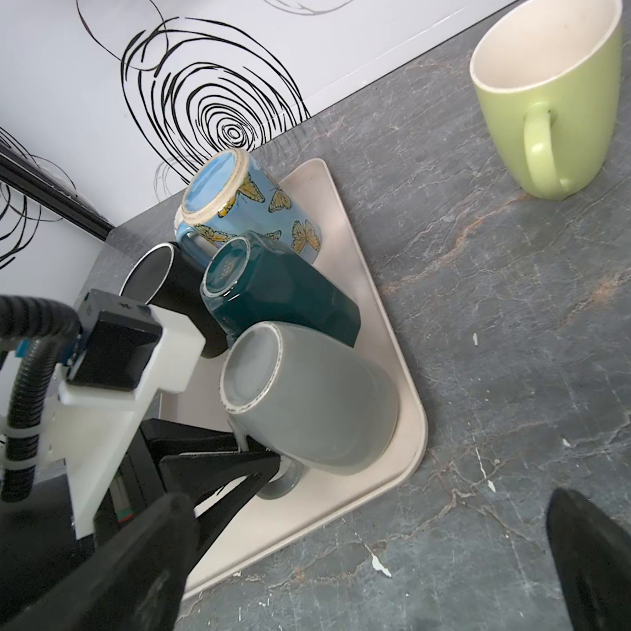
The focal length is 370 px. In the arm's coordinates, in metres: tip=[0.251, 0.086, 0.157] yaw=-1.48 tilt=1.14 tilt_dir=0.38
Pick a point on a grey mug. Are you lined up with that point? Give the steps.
Grey mug: pixel (310, 399)
Where the gripper would land if it went straight down: (506, 536)
Error right in the picture ~ -0.078 m
Error up in the picture ~ 0.063 m
Picture right, in the arm's axes = (cos(yaw), sin(yaw)) = (cos(-1.48), sin(-1.48)) = (0.091, -0.996)
Picture up, in the arm's axes = (-sin(yaw), cos(yaw)) = (0.996, 0.091)
Move = error right * picture right + error up * picture up = -0.078 * (0.091, -0.996) + 0.063 * (0.996, 0.091) = (0.056, 0.083) m
Goal = tip + move = (0.251, 0.086) + (0.056, 0.083) = (0.307, 0.169) m
Length of the move = sqrt(0.056**2 + 0.083**2) = 0.100 m
Lined up (within 0.02 m)? 0.100 >= 0.02, so no
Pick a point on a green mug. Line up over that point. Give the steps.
Green mug: pixel (550, 85)
Where the gripper would land if it went straight down: (506, 536)
Error right in the picture ~ 0.087 m
Error up in the picture ~ 0.188 m
Picture right, in the arm's axes = (cos(yaw), sin(yaw)) = (cos(-1.48), sin(-1.48)) = (0.091, -0.996)
Picture up, in the arm's axes = (-sin(yaw), cos(yaw)) = (0.996, 0.091)
Move = error right * picture right + error up * picture up = 0.087 * (0.091, -0.996) + 0.188 * (0.996, 0.091) = (0.195, -0.070) m
Goal = tip + move = (0.251, 0.086) + (0.195, -0.070) = (0.446, 0.016) m
Length of the move = sqrt(0.195**2 + (-0.070)**2) = 0.207 m
Already lined up (within 0.02 m)? 0.207 >= 0.02, so no
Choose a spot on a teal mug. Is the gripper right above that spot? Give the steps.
Teal mug: pixel (281, 290)
Where the gripper would land if it went straight down: (506, 536)
Error right in the picture ~ -0.098 m
Error up in the picture ~ 0.132 m
Picture right, in the arm's axes = (cos(yaw), sin(yaw)) = (cos(-1.48), sin(-1.48)) = (0.091, -0.996)
Picture up, in the arm's axes = (-sin(yaw), cos(yaw)) = (0.996, 0.091)
Move = error right * picture right + error up * picture up = -0.098 * (0.091, -0.996) + 0.132 * (0.996, 0.091) = (0.123, 0.110) m
Goal = tip + move = (0.251, 0.086) + (0.123, 0.110) = (0.374, 0.196) m
Length of the move = sqrt(0.123**2 + 0.110**2) = 0.165 m
Lined up (within 0.02 m)? 0.165 >= 0.02, so no
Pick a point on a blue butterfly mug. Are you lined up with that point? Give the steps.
Blue butterfly mug: pixel (247, 205)
Where the gripper would land if it went straight down: (506, 536)
Error right in the picture ~ -0.152 m
Error up in the picture ~ 0.236 m
Picture right, in the arm's axes = (cos(yaw), sin(yaw)) = (cos(-1.48), sin(-1.48)) = (0.091, -0.996)
Picture up, in the arm's axes = (-sin(yaw), cos(yaw)) = (0.996, 0.091)
Move = error right * picture right + error up * picture up = -0.152 * (0.091, -0.996) + 0.236 * (0.996, 0.091) = (0.221, 0.173) m
Goal = tip + move = (0.251, 0.086) + (0.221, 0.173) = (0.472, 0.259) m
Length of the move = sqrt(0.221**2 + 0.173**2) = 0.281 m
Lined up (within 0.02 m)? 0.281 >= 0.02, so no
